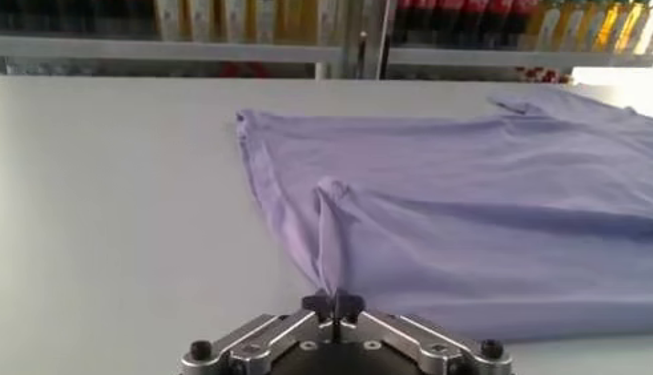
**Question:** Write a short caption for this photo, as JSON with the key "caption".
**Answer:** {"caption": "A robotic gripper at the edge of a lavender garment spread on a white table"}

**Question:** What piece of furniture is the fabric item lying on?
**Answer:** A white table

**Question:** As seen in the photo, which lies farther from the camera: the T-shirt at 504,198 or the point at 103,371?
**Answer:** The T-shirt at 504,198.

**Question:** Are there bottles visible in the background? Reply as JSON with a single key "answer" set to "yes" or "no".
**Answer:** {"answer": "yes"}

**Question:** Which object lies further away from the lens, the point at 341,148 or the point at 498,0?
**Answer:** The point at 498,0.

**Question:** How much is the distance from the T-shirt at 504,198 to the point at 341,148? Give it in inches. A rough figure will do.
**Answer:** 6 inches.

